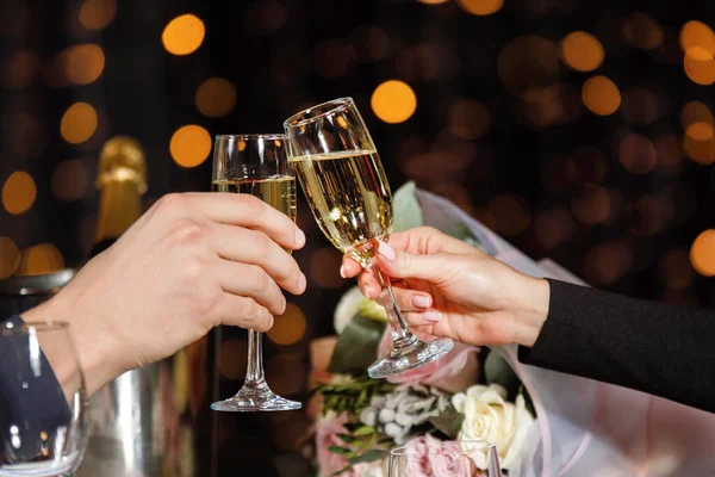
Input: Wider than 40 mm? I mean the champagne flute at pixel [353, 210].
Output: Yes.
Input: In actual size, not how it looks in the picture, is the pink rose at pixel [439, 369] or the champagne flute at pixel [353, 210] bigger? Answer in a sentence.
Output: Comparing the pink rose at pixel [439, 369] and the champagne flute at pixel [353, 210], the one that measures more along its longest axis is the champagne flute.
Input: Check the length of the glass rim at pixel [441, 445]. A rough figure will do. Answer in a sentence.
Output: Lengthwise, the glass rim at pixel [441, 445] comes in at around 63 mm.
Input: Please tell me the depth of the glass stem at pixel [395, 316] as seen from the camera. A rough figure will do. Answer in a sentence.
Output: Measured from the camera, the glass stem at pixel [395, 316] is 1103 mm away.
